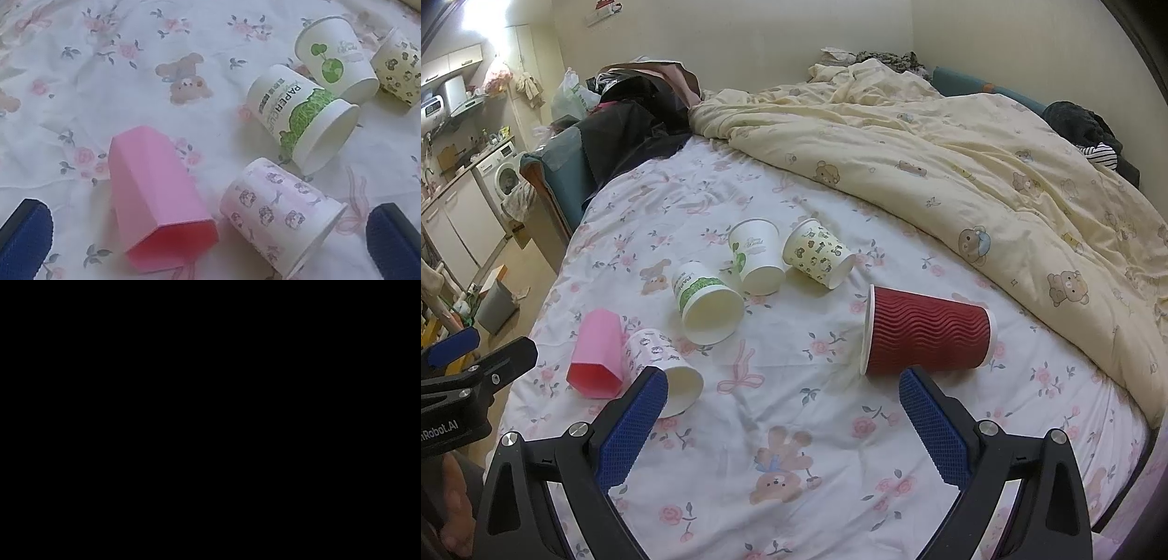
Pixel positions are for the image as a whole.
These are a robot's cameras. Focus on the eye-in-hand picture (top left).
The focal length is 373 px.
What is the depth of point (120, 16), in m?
0.436
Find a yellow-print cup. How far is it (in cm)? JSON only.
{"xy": [405, 69], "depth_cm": 35.1}
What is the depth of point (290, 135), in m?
0.292
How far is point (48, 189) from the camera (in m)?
0.276
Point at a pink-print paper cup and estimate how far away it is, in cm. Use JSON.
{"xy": [281, 215], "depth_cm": 22.7}
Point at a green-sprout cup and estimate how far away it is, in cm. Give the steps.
Location: (336, 58)
Opposite edges: (309, 23), (369, 99)
Apparent size = √((369 - 309)² + (99 - 23)²) = 97 px
Physical size ≈ 9.9 cm
Distance = focal length · physical size / apparent size = 373 · 9.9 / 97 = 38.1 cm
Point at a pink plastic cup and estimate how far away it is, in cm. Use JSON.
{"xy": [155, 196], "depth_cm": 22.8}
